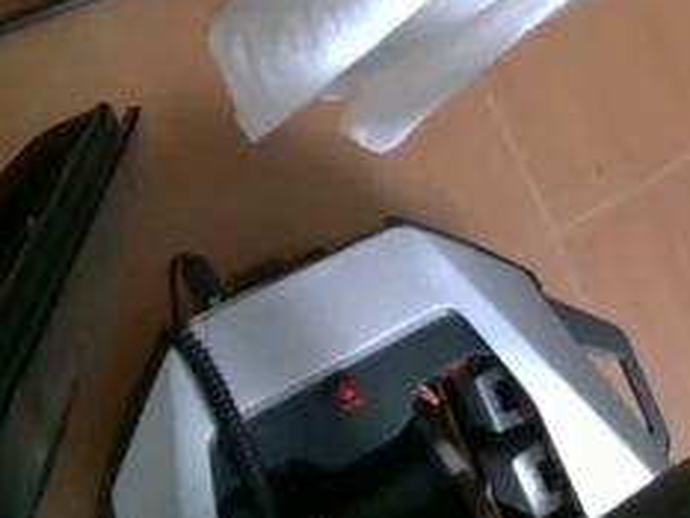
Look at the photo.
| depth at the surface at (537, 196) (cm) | 124 |
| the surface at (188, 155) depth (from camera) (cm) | 114 |
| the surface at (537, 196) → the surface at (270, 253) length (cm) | 36 |
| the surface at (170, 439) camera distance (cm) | 97 |
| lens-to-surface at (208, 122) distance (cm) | 115 |
